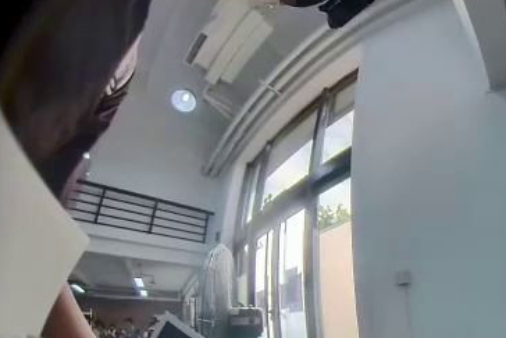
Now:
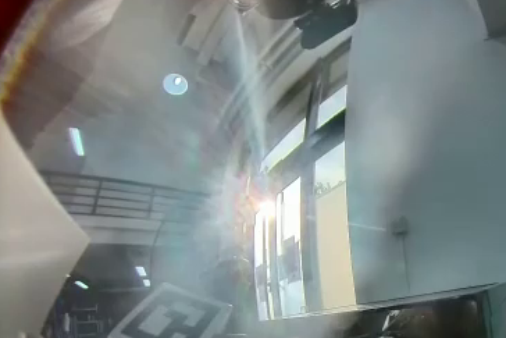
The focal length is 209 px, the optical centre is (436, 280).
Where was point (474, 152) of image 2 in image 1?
[473, 213]
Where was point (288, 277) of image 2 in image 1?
[289, 306]
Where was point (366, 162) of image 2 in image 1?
[371, 206]
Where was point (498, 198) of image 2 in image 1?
[493, 259]
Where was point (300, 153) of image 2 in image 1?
[305, 185]
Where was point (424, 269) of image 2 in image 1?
[425, 319]
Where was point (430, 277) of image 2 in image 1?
[430, 327]
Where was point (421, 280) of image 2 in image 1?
[422, 329]
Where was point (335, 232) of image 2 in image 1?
[338, 269]
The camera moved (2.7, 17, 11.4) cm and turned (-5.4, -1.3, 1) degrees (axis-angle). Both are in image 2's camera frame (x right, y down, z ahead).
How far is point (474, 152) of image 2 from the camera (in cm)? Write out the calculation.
In image 1: (473, 213)
Lens distortion: too large to triangulate
Estimated depth ≈ 95.6 cm
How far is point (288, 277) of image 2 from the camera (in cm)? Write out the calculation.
In image 1: (289, 306)
Lens distortion: too large to triangulate
Estimated depth ≈ 215.7 cm
